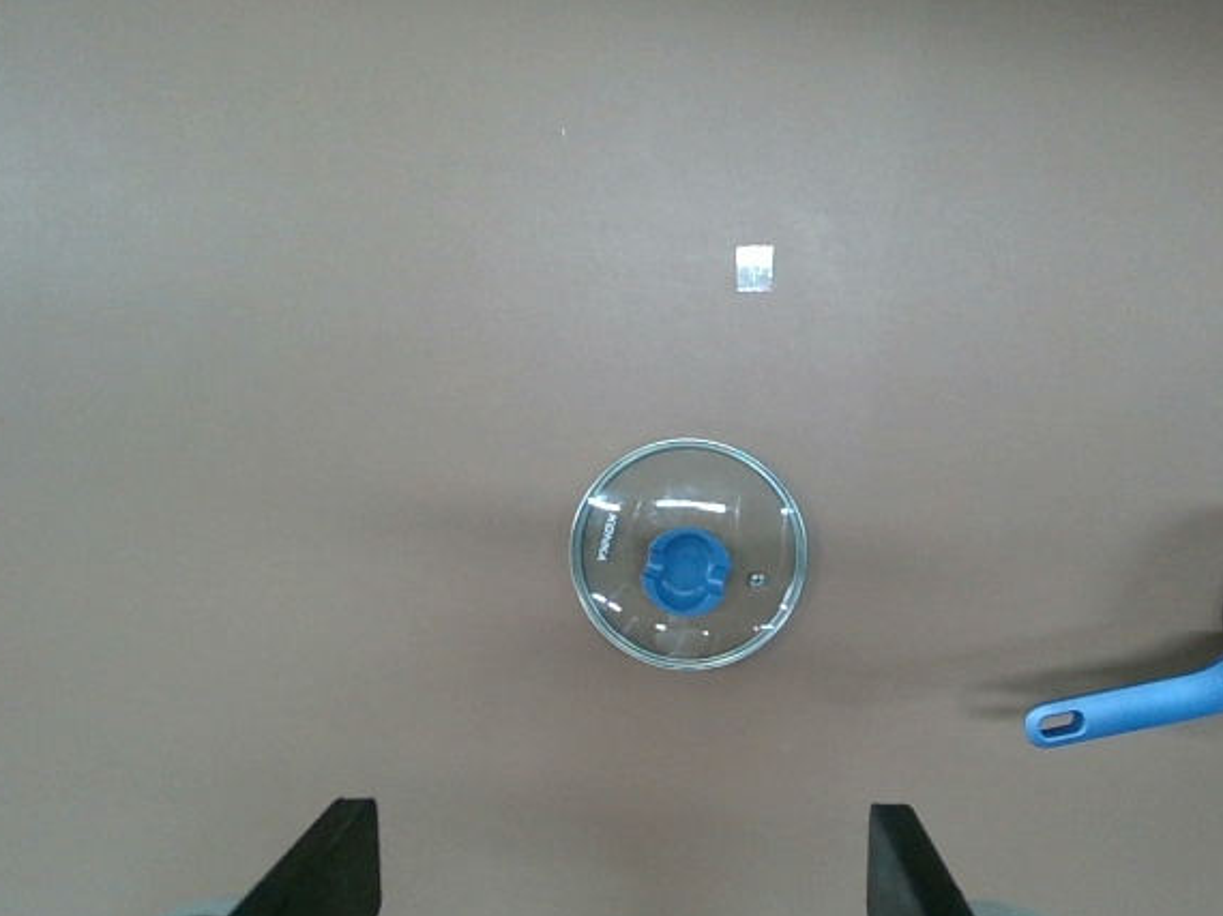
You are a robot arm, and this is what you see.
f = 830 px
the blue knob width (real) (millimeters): 55
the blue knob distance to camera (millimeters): 565
